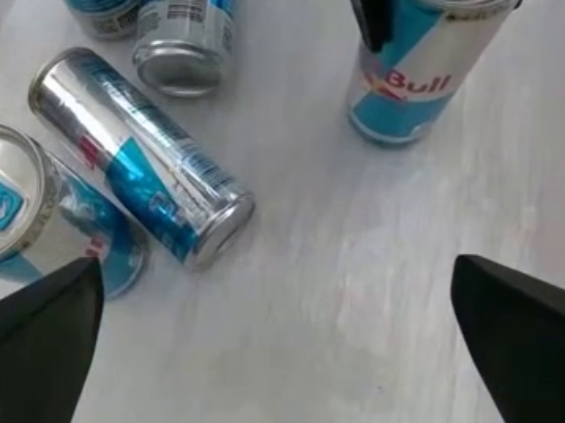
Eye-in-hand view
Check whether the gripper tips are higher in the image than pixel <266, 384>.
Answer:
Yes.
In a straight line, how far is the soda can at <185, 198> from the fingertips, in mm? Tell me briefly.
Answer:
Around 149 mm to the soda can at <185, 198>.
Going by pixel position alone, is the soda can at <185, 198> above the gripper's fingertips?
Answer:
Yes.
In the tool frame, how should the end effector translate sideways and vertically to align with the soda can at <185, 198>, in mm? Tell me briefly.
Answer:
The gripper should go 33 mm left and 32 mm down.
